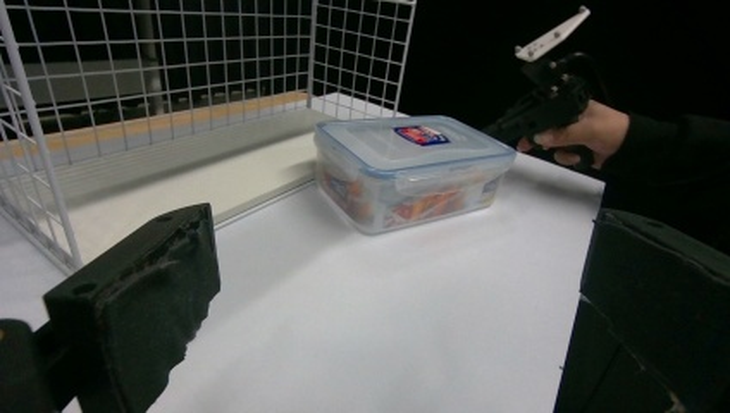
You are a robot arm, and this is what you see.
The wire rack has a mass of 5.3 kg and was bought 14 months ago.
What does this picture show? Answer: A clear plastic container with a blue-edged lid sits on a white surface beside a white wire rack, with dark gripper jaws in the foreground and a hand holding a black device on the right.
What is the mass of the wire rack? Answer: The wire rack has a mass of 5.3 kg.
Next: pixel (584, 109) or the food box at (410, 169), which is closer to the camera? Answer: food box at (410, 169)
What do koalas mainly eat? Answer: Koalas mainly eat eucalyptus leaves.
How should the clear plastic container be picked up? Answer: Grip it firmly by its opposite sides and keep it level so that the contents don't shift.
